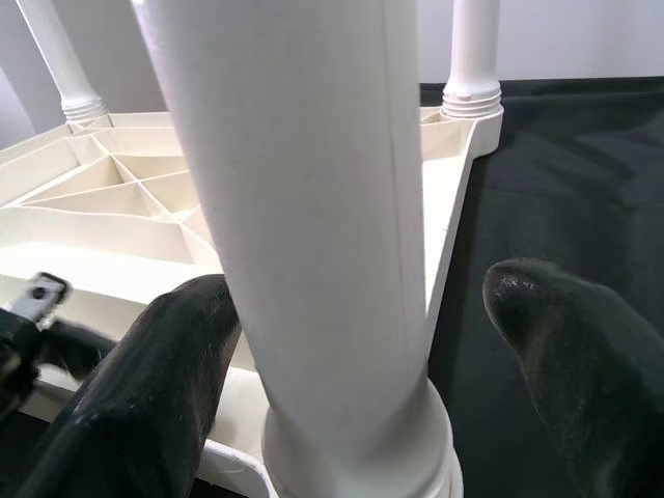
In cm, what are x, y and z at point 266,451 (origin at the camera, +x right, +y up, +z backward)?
(-1.4, -4.4, -9.0)

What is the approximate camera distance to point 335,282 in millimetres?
61

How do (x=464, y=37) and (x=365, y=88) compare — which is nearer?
(x=365, y=88)

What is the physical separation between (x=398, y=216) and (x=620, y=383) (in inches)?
1.61

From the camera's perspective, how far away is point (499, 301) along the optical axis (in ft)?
0.311

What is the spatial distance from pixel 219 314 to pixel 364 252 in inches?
1.26

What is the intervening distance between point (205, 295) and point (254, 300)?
0.017 m

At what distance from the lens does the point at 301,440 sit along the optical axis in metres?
0.079

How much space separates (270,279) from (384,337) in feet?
0.071

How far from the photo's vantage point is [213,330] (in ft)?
0.242

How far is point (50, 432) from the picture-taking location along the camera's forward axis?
57mm

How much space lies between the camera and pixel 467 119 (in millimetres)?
374

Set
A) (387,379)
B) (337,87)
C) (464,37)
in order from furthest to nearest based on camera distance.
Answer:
(464,37) > (387,379) > (337,87)

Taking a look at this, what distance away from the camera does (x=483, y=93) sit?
1.200 ft

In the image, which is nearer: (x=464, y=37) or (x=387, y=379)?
(x=387, y=379)

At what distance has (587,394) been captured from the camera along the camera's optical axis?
67 millimetres

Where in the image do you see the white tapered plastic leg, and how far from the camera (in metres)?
(310, 228), 0.057 metres

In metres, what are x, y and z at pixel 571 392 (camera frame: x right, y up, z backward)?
(0.040, -0.025, -0.071)
